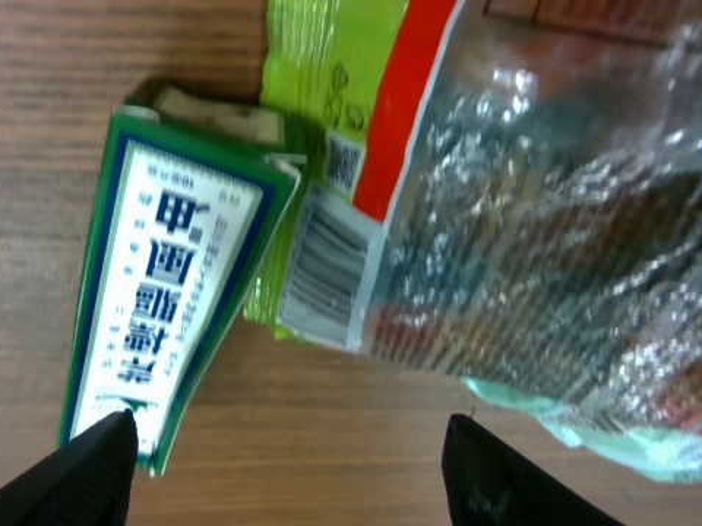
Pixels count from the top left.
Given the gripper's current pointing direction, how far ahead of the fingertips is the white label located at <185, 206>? 8 mm.
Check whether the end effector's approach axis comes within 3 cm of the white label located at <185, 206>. No.
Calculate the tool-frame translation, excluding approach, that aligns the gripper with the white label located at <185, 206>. 18 mm left, then 45 mm up.
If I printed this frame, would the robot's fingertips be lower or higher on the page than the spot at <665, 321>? Lower.
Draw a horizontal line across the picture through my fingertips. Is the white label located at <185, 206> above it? Yes.
